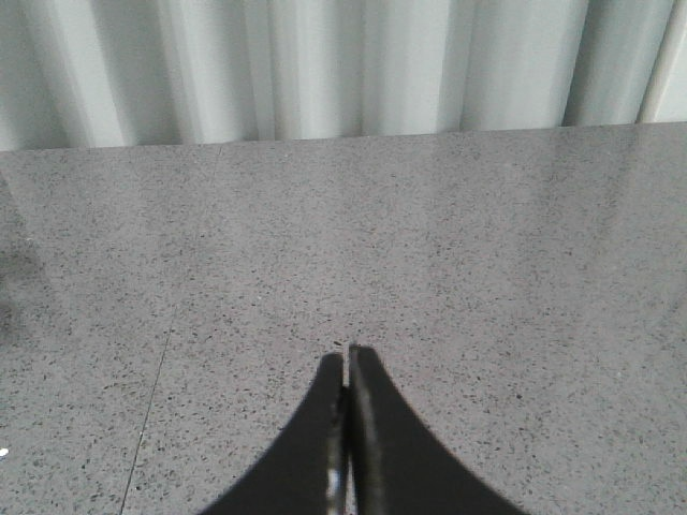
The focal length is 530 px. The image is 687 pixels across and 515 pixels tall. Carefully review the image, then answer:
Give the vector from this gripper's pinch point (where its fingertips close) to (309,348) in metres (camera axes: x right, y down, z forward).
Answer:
(-0.025, 0.042, 0.263)

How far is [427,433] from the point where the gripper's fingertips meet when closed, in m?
0.038

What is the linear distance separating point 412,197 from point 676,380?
0.284m

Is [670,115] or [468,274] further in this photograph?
[670,115]

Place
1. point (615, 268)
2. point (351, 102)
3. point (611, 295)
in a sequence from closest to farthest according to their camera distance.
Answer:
point (611, 295) → point (615, 268) → point (351, 102)

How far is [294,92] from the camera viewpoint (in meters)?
0.651

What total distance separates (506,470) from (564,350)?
112 millimetres

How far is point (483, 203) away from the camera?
0.544 meters

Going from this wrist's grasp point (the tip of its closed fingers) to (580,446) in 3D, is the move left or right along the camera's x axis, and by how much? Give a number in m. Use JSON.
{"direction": "right", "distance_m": 0.139}

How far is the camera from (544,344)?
383 millimetres

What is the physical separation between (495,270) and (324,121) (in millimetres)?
318

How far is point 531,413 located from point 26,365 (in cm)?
34.0

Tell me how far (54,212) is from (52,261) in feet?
0.283

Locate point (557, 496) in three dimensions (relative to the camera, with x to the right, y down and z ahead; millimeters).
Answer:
(119, 137, 292)

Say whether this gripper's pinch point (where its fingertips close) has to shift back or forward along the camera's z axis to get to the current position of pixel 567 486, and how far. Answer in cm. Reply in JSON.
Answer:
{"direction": "forward", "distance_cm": 17.9}

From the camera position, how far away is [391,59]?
0.640m

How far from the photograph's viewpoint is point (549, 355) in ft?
1.227

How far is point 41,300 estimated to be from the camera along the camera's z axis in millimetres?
424

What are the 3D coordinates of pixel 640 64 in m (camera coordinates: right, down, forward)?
(0.372, -0.224, 0.662)

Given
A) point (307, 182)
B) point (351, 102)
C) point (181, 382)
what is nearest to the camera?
point (181, 382)

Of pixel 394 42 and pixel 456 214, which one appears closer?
pixel 456 214

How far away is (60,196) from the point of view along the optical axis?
22.01 inches

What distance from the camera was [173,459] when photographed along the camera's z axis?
12.22 inches

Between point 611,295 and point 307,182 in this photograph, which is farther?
point 307,182

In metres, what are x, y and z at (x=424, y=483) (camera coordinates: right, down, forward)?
(0.011, 0.030, 0.067)

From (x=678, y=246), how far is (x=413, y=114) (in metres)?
0.333

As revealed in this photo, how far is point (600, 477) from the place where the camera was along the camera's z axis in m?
0.300
